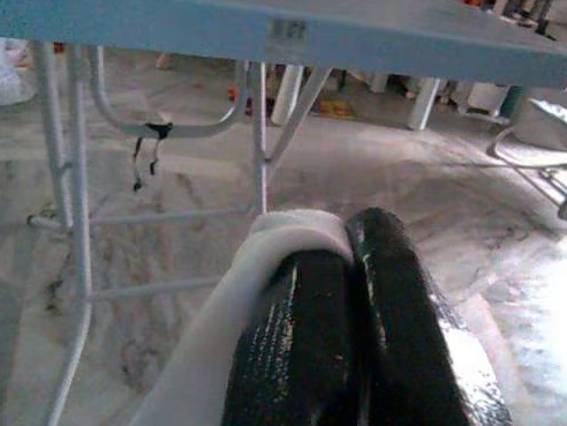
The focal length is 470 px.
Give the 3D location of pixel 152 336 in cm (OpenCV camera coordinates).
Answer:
(-26.2, 24.8, 95.4)

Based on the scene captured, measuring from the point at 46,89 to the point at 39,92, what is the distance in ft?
0.043

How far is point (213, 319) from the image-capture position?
79 millimetres

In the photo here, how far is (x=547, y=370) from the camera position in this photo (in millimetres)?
1076

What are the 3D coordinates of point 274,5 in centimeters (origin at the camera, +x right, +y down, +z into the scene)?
(-0.7, -15.9, 35.4)

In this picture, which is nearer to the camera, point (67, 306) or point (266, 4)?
point (266, 4)

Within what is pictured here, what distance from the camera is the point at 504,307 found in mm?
1217

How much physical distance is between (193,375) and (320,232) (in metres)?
0.033

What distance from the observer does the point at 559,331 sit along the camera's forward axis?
118.6 cm

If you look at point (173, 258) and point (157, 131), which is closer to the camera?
point (157, 131)

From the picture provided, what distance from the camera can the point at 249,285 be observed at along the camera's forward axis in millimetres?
77

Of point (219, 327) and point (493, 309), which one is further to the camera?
point (493, 309)

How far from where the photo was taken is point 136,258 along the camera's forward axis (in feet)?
3.665

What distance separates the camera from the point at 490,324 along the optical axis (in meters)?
1.157

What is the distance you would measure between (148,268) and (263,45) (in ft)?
2.754

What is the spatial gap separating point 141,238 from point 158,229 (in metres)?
0.054

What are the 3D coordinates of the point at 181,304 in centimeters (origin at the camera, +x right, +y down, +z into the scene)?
(-22.1, 19.8, 102.8)

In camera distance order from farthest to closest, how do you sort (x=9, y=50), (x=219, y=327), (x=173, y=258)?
(x=9, y=50)
(x=173, y=258)
(x=219, y=327)

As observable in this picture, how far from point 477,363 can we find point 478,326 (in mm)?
1205

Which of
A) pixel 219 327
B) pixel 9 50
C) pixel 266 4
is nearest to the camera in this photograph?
pixel 219 327

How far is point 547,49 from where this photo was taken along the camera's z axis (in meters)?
0.482

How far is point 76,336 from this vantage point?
0.811 metres

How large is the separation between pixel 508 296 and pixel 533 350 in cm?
17.8
